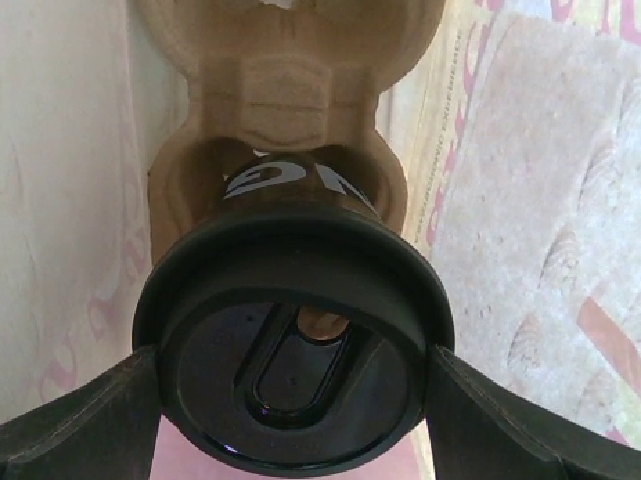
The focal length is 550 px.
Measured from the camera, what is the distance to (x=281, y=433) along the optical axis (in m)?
0.144

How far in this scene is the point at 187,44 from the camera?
193mm

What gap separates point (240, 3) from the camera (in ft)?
0.680

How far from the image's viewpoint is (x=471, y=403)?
0.326 ft

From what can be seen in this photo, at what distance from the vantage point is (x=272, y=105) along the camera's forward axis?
0.202 meters

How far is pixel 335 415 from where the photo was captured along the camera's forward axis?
143mm

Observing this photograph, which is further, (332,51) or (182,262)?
(332,51)

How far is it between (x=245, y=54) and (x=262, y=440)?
132 mm

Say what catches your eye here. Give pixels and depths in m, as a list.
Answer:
- moulded pulp carrier (278,83): 0.199 m

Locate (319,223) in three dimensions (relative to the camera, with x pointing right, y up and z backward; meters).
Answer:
(0.000, 0.004, -0.133)

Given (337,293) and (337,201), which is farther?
(337,201)

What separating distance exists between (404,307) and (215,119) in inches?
4.33

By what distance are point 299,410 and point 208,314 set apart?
0.132 feet

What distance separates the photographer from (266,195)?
145mm

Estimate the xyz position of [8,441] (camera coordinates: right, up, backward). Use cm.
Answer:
(-4.6, -3.0, -7.5)

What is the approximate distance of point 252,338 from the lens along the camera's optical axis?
0.132 metres

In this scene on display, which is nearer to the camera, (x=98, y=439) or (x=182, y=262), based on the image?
(x=98, y=439)

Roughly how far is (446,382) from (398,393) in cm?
2.5
